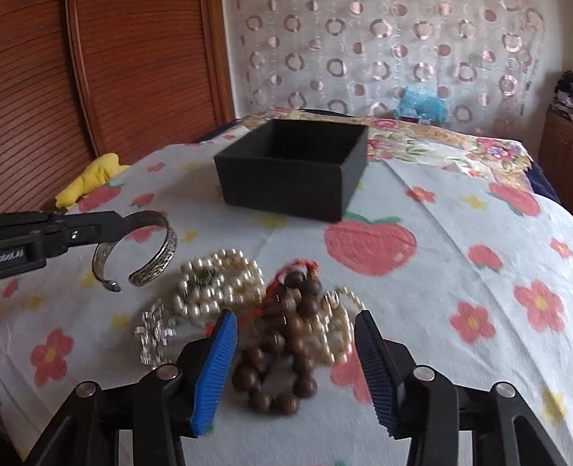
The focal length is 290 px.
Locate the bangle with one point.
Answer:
(164, 249)

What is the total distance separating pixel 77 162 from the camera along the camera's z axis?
29.18 inches

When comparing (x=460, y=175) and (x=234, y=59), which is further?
(x=234, y=59)

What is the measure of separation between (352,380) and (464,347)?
76 millimetres

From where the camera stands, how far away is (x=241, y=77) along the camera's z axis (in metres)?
2.128

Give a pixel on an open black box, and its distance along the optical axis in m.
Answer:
(293, 174), 0.243 m

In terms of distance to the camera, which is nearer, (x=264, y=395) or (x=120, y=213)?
(x=264, y=395)

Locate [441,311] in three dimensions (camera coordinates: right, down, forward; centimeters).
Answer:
(10.5, 5.3, 17.0)

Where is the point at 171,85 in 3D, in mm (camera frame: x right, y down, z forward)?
(-480, -617, 1020)

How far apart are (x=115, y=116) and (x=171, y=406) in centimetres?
103.8

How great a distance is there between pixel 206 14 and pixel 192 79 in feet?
1.157

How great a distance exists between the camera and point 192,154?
17.20 inches

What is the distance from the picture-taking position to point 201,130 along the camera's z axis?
1268 mm

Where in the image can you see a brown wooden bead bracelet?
(288, 352)

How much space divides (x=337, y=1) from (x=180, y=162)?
6.301ft

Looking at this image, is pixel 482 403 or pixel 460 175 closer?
pixel 482 403

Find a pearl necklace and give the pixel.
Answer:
[218, 282]

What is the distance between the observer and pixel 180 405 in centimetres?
6.4

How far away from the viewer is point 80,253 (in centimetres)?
26.0

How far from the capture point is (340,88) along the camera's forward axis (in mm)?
1911

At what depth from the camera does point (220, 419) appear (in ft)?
0.424
